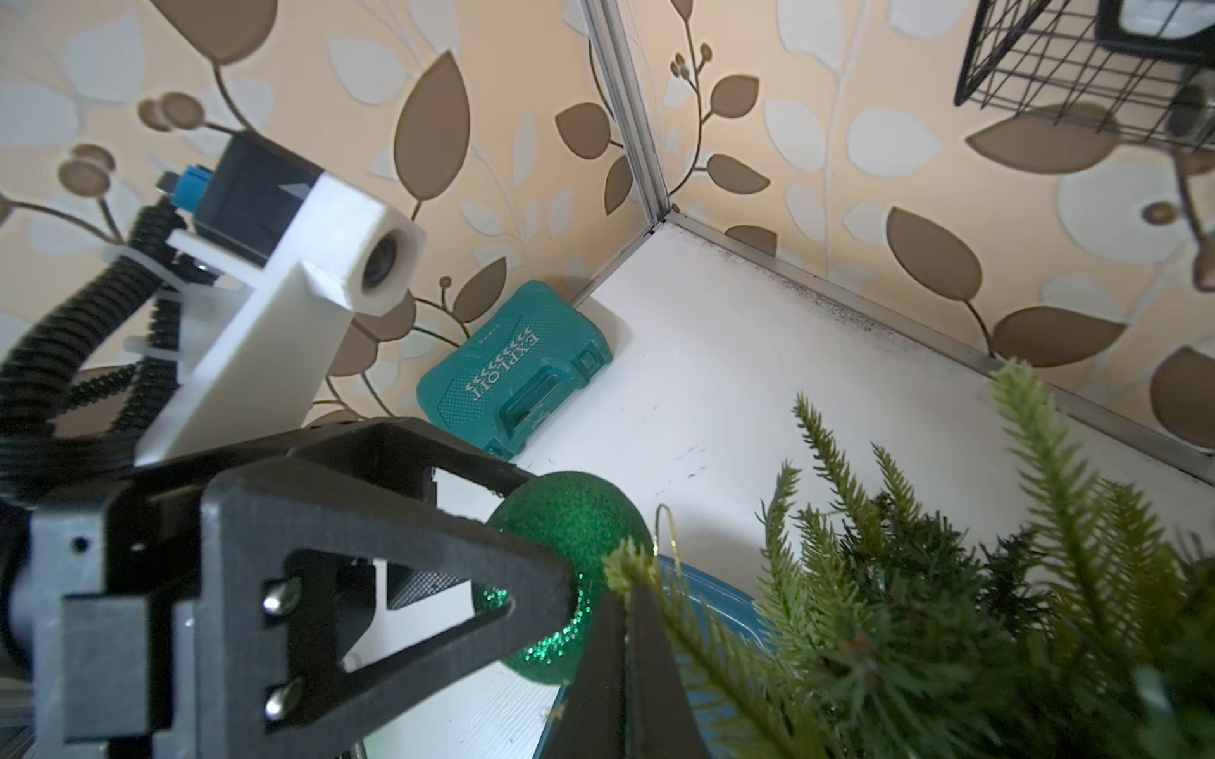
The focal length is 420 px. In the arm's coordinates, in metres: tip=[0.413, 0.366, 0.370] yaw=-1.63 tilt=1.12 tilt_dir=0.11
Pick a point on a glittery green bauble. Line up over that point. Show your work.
Glittery green bauble: pixel (571, 512)
Going straight down, the gripper lands at: (749, 682)
Error right in the picture ≈ -0.019 m
Error up in the picture ≈ 0.027 m
Picture right, in the arm's axes = (cos(yaw), sin(yaw)) = (cos(-1.63), sin(-1.63)) = (-0.059, -0.998)
Picture up, in the arm's axes = (-sin(yaw), cos(yaw)) = (0.998, -0.059)
Move = error right × picture right + error up × picture up = -0.019 × (-0.059, -0.998) + 0.027 × (0.998, -0.059) = (0.028, 0.017) m
Target = tip + move = (0.413, 0.366) + (0.028, 0.017) = (0.441, 0.383) m
Distance to move = √(0.028² + 0.017²) = 0.033 m
Lined up already (within 0.02 m)? 0.033 ≥ 0.02, so no
